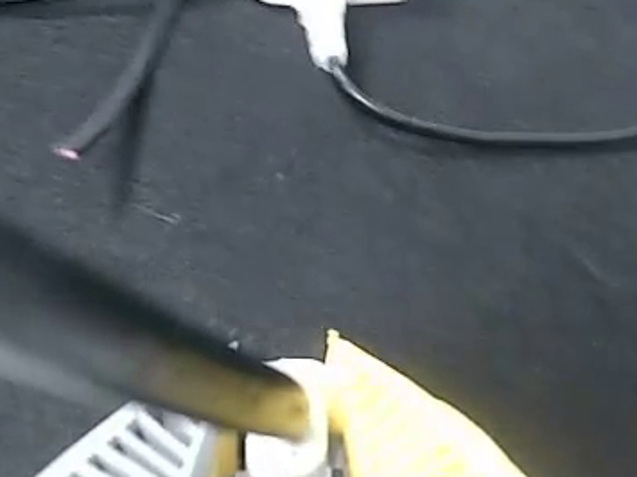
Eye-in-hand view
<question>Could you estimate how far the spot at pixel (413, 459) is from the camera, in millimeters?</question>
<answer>Close to 102 millimeters.</answer>
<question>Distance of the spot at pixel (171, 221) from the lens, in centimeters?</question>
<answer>21.3 centimeters or so.</answer>
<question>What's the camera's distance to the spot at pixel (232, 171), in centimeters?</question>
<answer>Its depth is about 22.4 centimeters.</answer>
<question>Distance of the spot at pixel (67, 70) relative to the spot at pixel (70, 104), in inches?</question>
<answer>My estimate is 0.5 inches.</answer>
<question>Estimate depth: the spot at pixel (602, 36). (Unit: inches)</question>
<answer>Approximately 10.5 inches.</answer>
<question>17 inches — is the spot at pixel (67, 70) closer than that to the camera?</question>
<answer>Yes.</answer>
